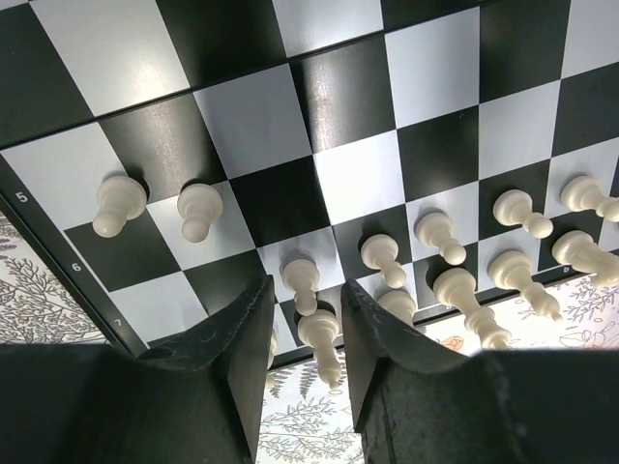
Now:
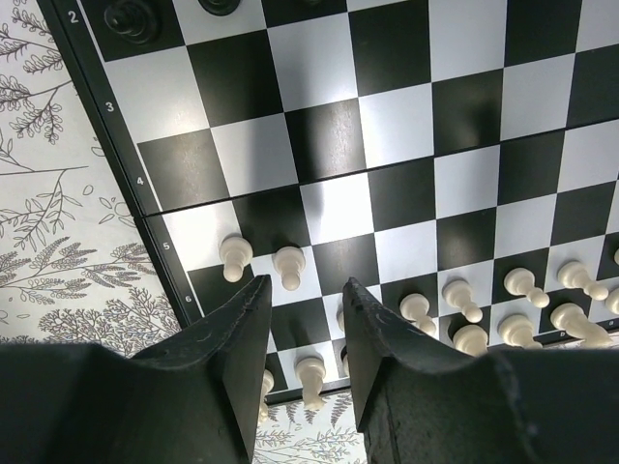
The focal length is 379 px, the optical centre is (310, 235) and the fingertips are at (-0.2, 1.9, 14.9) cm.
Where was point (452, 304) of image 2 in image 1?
[427, 243]
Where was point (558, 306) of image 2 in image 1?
[561, 236]
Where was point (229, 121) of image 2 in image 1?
out of view
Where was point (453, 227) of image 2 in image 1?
[420, 140]
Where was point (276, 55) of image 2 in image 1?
out of view
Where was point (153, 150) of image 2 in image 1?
out of view
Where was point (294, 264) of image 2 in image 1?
[203, 206]
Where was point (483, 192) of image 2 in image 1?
[458, 86]
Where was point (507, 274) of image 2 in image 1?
[496, 198]
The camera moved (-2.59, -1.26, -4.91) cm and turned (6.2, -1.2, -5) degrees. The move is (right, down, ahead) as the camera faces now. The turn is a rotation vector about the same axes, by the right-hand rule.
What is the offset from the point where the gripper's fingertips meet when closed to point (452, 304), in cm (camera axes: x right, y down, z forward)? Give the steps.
Same point in image 1: (427, 243)
Lens distortion: small
Without the rotation = (427, 243) rotated by (-6.2, 1.2, 5) degrees = (434, 295)
Disparity in x = 434 - 452 = -18 px
Pixels from centre = 434 - 310 = 124 px
Depth = (focal length * move right - pixels from centre * move ahead) / disparity = (379 * (-2.59) - 124 * (-4.91)) / (-18) = (-981.61 - (-608.84)) / (-18) = -372.77 / (-18) = 20.7 cm
Right of the camera = (x - centre x) * depth / focal length = (452 - 310) * 20.7 / 379 = 7.8 cm
Down from the camera = (y - centre y) * depth / focal length = (304 - 235) * 20.7 / 379 = 3.8 cm
From the fingertips = (right, down, depth) - fingertips = (7.8, 3.8, 20.7) - (-0.2, 1.9, 14.9) = (8.0, 1.9, 5.8) cm
Would the fingertips close on that exact spot? no
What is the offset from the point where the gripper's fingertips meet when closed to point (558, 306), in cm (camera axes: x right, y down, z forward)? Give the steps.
Same point in image 1: (561, 236)
Lens distortion: small
Without the rotation = (561, 236) rotated by (-6.2, 1.2, 5) degrees = (572, 300)
Disparity in x = 572 - 558 = 14 px
Pixels from centre = 572 - 310 = 262 px
Depth = (focal length * move right - pixels from centre * move ahead) / disparity = (379 * (-2.59) - 262 * (-4.91)) / 14 = (-981.61 - (-1286.42)) / 14 = 304.81 / 14 = 21.8 cm
Right of the camera ~ 14.5 cm
Down from the camera ~ 4.2 cm
From the fingertips = (right, down, depth) - fingertips = (14.5, 4.2, 21.8) - (-0.2, 1.9, 14.9) = (14.7, 2.3, 6.9) cm
Would the fingertips close on that exact spot? no
